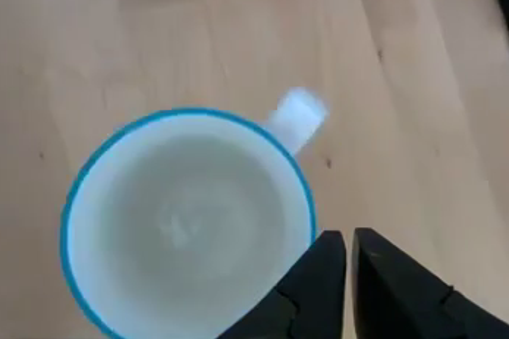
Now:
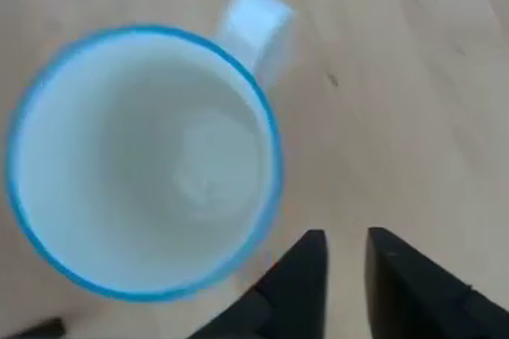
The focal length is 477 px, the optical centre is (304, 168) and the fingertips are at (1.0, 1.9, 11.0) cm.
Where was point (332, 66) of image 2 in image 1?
[330, 153]
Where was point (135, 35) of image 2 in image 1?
[192, 116]
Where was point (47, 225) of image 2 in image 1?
[86, 276]
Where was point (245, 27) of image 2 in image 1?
[291, 115]
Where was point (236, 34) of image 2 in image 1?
[282, 120]
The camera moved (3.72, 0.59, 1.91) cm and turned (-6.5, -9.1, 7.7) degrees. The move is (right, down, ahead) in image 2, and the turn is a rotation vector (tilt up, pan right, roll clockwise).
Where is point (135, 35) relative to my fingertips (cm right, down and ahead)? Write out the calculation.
Same point in image 1: (192, 116)
Lens distortion: small
Without the rotation = (192, 116) rotated by (6.5, 9.1, -7.7) degrees = (259, 73)
Parallax in x = 259 - 135 = 124 px
Pixels from centre = 259 - 304 = -45 px
Depth = (focal length * move right - pixels from centre * move ahead) / parallax = (477 * 3.72 - (-45) * 1.91) / 124 = (1774.44 - (-85.95)) / 124 = 1860.39 / 124 = 15.0 cm
Right of the camera = (x - centre x) * depth / focal length = (135 - 304) * 15.0 / 477 = -5.3 cm
Down from the camera = (y - centre y) * depth / focal length = (35 - 168) * 15.0 / 477 = -4.2 cm
Offset = (right, down, depth) - fingertips = (-5.3, -4.2, 15.0) - (1.0, 1.9, 11.0) = (-6.3, -6.1, 4.0) cm
Between the fingers? no
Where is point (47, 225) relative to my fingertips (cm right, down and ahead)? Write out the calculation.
Same point in image 1: (86, 276)
Lens distortion: small
Without the rotation = (86, 276) rotated by (6.5, 9.1, -7.7) degrees = (187, 237)
Parallax in x = 187 - 47 = 140 px
Pixels from centre = 187 - 304 = -117 px
Depth = (focal length * move right - pixels from centre * move ahead) / parallax = (477 * 3.72 - (-117) * 1.91) / 140 = (1774.44 - (-223.47)) / 140 = 1997.91 / 140 = 14.3 cm
Right of the camera = (x - centre x) * depth / focal length = (47 - 304) * 14.3 / 477 = -7.7 cm
Down from the camera = (y - centre y) * depth / focal length = (225 - 168) * 14.3 / 477 = 1.7 cm
Offset = (right, down, depth) - fingertips = (-7.7, 1.7, 14.3) - (1.0, 1.9, 11.0) = (-8.7, -0.2, 3.3) cm
Between the fingers? no
